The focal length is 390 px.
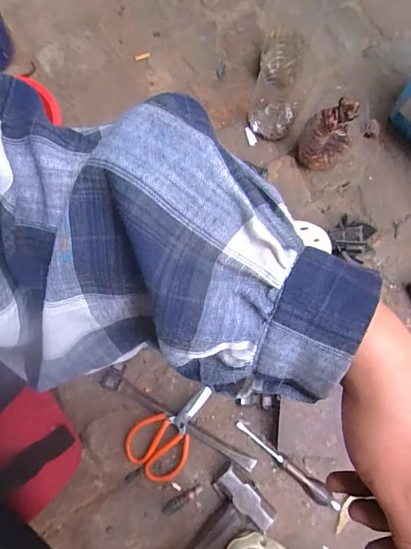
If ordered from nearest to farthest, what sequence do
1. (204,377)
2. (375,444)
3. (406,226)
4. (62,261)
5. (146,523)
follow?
(375,444), (62,261), (204,377), (146,523), (406,226)

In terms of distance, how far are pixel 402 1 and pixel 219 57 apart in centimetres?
42.8

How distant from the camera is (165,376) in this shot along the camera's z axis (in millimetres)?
710

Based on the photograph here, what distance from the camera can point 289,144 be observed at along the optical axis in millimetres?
795

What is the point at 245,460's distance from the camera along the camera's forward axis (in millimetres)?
669

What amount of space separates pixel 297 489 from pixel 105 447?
0.336 metres

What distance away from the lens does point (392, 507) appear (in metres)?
0.180

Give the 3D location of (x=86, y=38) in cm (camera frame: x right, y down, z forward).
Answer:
(-25.5, -50.5, 83.4)

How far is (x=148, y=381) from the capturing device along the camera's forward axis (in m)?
0.708

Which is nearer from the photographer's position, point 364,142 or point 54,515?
point 54,515

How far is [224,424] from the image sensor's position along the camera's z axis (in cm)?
68.5

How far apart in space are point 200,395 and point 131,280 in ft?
1.671

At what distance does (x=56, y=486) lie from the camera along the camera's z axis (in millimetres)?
535

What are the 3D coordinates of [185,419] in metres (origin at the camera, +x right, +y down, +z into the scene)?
(-0.035, 0.249, 0.668)

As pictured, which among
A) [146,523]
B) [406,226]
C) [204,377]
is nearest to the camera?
[204,377]

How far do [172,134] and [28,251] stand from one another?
104 mm

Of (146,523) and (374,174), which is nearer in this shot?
(146,523)

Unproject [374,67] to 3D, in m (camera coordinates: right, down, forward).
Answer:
(0.363, -0.446, 0.839)

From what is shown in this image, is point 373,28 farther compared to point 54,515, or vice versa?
point 373,28

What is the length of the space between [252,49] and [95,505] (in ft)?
3.050

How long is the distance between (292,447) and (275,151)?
557 millimetres

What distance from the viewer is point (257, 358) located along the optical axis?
202 millimetres

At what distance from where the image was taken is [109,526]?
655 millimetres
